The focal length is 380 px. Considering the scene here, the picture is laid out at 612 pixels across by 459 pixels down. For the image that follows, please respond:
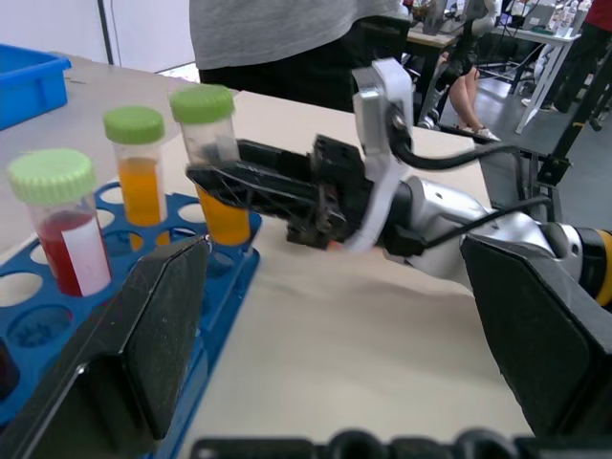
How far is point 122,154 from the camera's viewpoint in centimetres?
23.1

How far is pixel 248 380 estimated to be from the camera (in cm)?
22.6

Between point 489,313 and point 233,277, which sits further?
point 233,277

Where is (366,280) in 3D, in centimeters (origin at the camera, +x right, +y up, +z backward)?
(5.0, -4.1, -30.9)

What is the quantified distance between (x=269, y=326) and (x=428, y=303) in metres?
0.127

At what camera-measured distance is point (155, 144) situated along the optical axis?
230 millimetres

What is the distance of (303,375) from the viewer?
233 millimetres

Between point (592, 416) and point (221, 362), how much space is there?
206 mm

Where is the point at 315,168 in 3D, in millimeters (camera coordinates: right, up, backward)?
(6, 38, -228)

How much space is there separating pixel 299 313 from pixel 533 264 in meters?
0.210

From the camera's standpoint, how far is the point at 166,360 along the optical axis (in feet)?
0.237

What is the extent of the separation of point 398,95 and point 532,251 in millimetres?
139

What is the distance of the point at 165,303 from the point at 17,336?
0.549ft

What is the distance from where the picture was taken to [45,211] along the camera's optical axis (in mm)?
171

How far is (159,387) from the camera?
6.8cm

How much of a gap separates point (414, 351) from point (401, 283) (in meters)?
0.067

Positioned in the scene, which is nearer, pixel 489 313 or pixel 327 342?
pixel 489 313

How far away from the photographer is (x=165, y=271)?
2.88 inches

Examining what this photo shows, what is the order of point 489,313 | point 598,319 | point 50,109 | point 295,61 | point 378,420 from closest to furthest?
point 598,319, point 489,313, point 378,420, point 50,109, point 295,61

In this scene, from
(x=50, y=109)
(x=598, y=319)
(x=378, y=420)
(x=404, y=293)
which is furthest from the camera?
(x=50, y=109)

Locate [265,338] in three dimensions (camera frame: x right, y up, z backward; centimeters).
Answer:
(-2.7, -7.2, -25.2)

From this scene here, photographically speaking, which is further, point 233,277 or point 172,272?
point 233,277

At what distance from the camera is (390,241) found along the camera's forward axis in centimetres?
24.7
